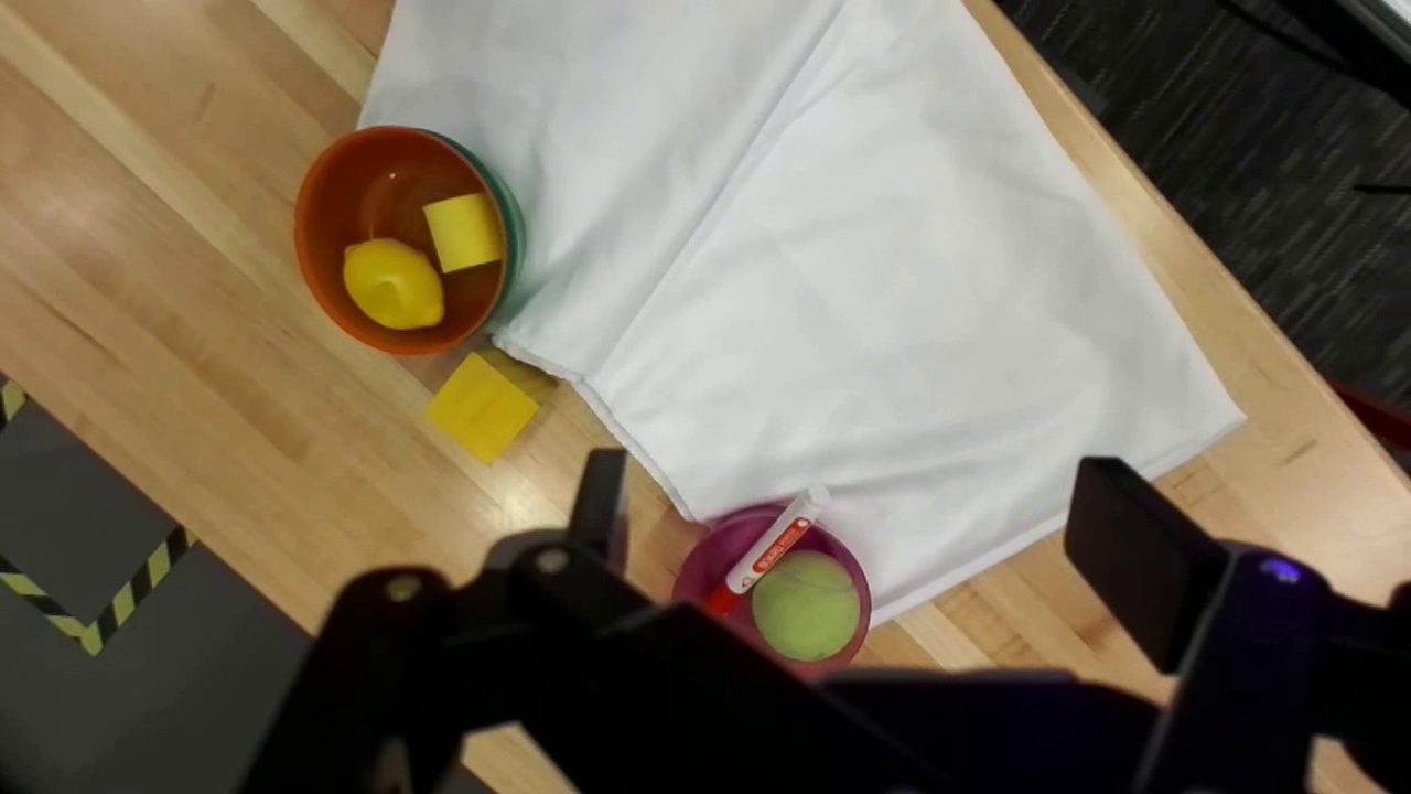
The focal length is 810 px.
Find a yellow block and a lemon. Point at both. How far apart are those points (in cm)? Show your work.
Yellow block: pixel (482, 409), depth ≈ 46.8 cm
Lemon: pixel (394, 282), depth ≈ 44.0 cm
Difference in the image plane ≈ 8.0 cm
Depth difference = 46.8 − 44.0 = 2.8 cm
Straight-line distance = √(difference in the image plane² + depth difference²) = √(8.0² + 2.8²) = 8.5 cm
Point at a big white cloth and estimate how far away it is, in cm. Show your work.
Position in the image: (882, 298)
Edge pixels: (570, 382), (1015, 79)
Span in the image = √((1015 − 570)² + (382 − 79)²) = 538 px
Physical span ≈ 30.4 cm
Depth = focal length × physical span / span in the image = 810 × 30.4 / 538 = 45.8 cm
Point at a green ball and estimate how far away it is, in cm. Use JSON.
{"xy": [805, 604], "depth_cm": 46.8}
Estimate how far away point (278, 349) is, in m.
0.518
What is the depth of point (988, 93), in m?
0.443
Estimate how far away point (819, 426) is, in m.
0.503
